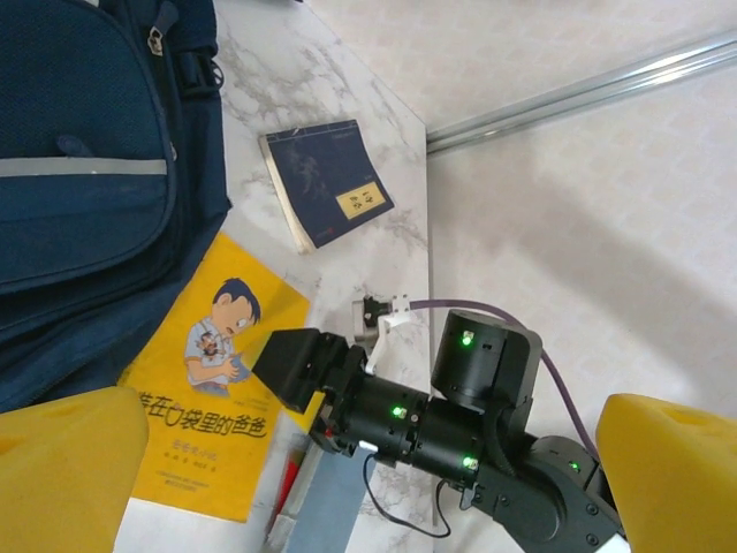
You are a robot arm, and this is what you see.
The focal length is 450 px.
| point [78, 520] depth | 7.5 centimetres. |
| camera depth of point [508, 360] | 31.0 centimetres. |
| depth at point [393, 320] | 39.0 centimetres. |
| point [109, 516] depth estimate | 8.4 centimetres. |
| point [109, 516]–point [393, 320] distance | 31.4 centimetres. |
| real distance point [719, 189] to point [273, 508] | 64.8 centimetres. |
| Distance (point [78, 520], point [569, 61]) | 75.1 centimetres. |
| point [719, 189] vs point [273, 508] closest | Point [273, 508]. |
